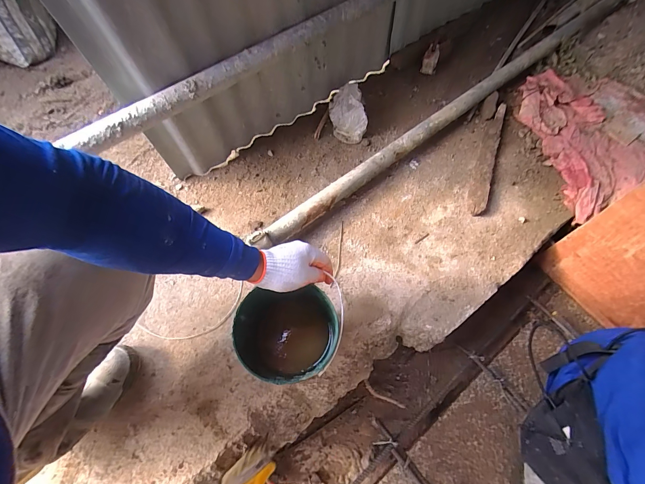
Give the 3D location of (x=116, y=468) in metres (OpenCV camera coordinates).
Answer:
(-0.397, 0.439, 0.602)

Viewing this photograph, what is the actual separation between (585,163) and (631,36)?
2.465 feet

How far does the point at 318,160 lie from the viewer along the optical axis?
0.89 meters

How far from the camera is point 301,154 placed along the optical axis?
89.5 centimetres

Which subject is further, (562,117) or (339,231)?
(562,117)

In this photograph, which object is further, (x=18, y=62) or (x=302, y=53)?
(x=18, y=62)

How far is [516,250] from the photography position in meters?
0.77

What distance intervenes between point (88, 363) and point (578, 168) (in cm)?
120.4

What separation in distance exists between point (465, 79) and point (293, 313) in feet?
3.23

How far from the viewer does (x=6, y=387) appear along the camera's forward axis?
340mm

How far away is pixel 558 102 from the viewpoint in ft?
2.99

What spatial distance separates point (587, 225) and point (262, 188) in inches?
32.44

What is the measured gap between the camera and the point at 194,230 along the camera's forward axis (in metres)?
0.42

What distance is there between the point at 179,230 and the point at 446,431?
0.77m

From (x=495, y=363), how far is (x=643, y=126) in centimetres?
87.0

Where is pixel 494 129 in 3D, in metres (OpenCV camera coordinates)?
(0.526, -0.343, 0.903)

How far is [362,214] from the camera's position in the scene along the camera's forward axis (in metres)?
0.81

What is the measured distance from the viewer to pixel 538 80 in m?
0.94

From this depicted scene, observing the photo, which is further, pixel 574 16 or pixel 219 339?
pixel 574 16

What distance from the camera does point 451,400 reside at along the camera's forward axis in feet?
2.53

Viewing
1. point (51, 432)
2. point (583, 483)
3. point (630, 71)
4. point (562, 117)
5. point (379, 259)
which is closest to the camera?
point (583, 483)

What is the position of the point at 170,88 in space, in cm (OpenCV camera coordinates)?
(-29.4, -29.7, 60.3)

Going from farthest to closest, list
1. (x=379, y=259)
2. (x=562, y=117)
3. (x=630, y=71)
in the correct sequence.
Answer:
(x=630, y=71) → (x=562, y=117) → (x=379, y=259)
